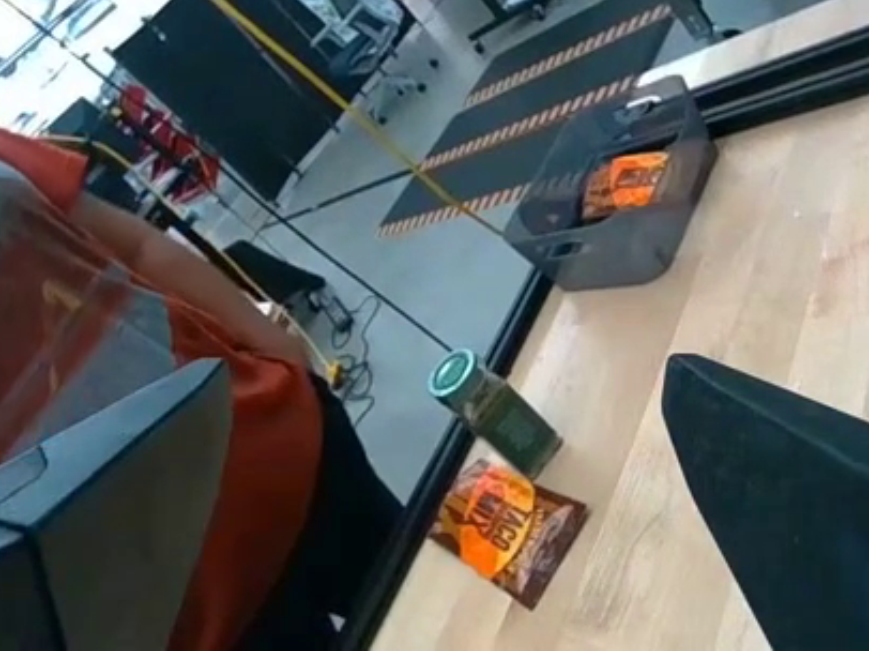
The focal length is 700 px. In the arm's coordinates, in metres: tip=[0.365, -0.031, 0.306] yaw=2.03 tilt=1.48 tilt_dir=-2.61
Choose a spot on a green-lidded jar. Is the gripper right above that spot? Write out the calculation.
Green-lidded jar: pixel (486, 401)
Where the gripper would land: below the image
Error right in the image ≈ -0.103 m
Error up in the image ≈ 0.321 m
Image right, in the arm's axes = (cos(yaw), sin(yaw)) = (cos(2.03), sin(2.03)) = (-0.443, 0.896)
Image up, in the arm's axes = (-sin(yaw), cos(yaw)) = (-0.896, -0.443)
Move = error right · image right + error up · image up = -0.103 · (-0.443, 0.896) + 0.321 · (-0.896, -0.443) = (-0.242, -0.234) m
Target = tip + move = (0.365, -0.031) + (-0.242, -0.234) = (0.123, -0.265) m
Distance to move = √((-0.242)² + (-0.234)²) = 0.337 m
Lined up (within 0.02 m)? 0.337 ≥ 0.02, so no
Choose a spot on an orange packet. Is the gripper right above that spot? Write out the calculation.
Orange packet: pixel (506, 521)
Where the gripper would land: below the image
Error right in the image ≈ -0.143 m
Error up in the image ≈ 0.283 m
Image right, in the arm's axes = (cos(yaw), sin(yaw)) = (cos(2.03), sin(2.03)) = (-0.443, 0.896)
Image up, in the arm's axes = (-sin(yaw), cos(yaw)) = (-0.896, -0.443)
Move = error right · image right + error up · image up = -0.143 · (-0.443, 0.896) + 0.283 · (-0.896, -0.443) = (-0.190, -0.253) m
Target = tip + move = (0.365, -0.031) + (-0.190, -0.253) = (0.175, -0.284) m
Distance to move = √((-0.190)² + (-0.253)²) = 0.316 m
Lined up (within 0.02 m)? 0.316 ≥ 0.02, so no
